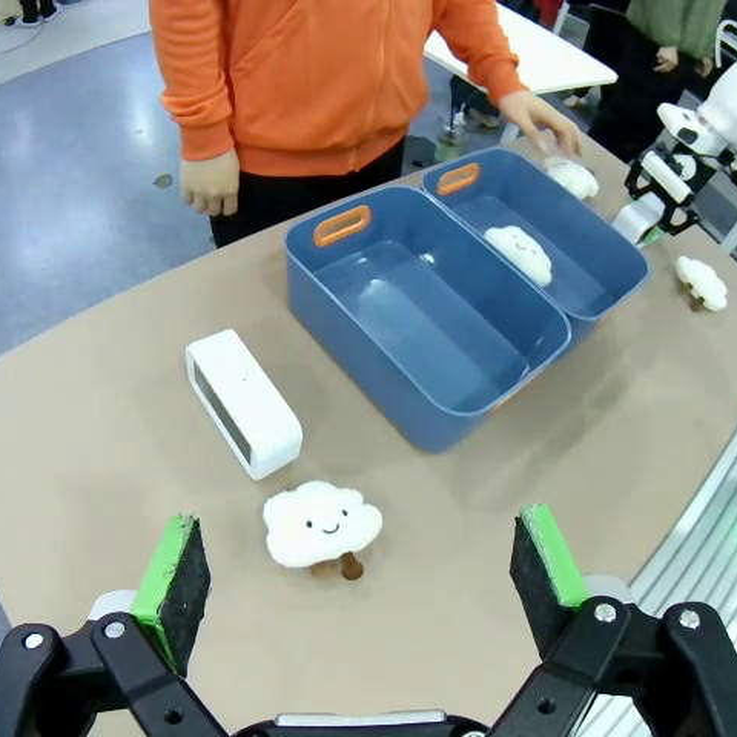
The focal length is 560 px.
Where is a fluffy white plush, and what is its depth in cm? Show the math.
Location: (321, 521)
Opposite edges: (267, 534), (374, 507)
Apparent span = √((374 - 267)² + (534 - 507)²) = 110 px
Actual span ≈ 9.6 cm
Distance = focal length · actual span / apparent span = 560 · 9.6 / 110 = 48.9 cm
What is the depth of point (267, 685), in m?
0.410
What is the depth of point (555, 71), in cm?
119.8
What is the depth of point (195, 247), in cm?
185.1
